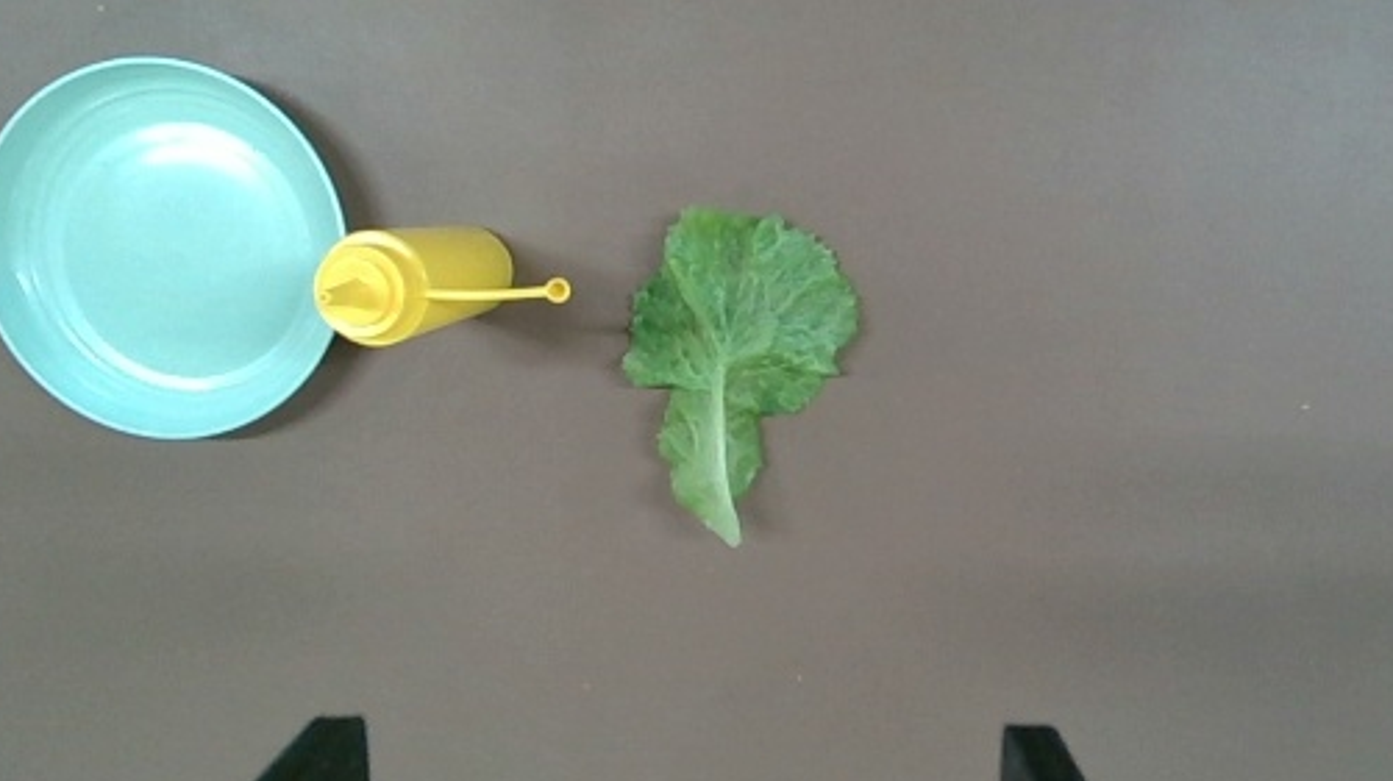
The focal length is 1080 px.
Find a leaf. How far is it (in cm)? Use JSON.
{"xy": [743, 323], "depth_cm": 56.6}
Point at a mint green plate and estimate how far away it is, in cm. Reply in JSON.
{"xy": [157, 212], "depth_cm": 57.4}
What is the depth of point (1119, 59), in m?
0.556
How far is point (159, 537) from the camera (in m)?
0.608
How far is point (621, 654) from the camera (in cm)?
61.0
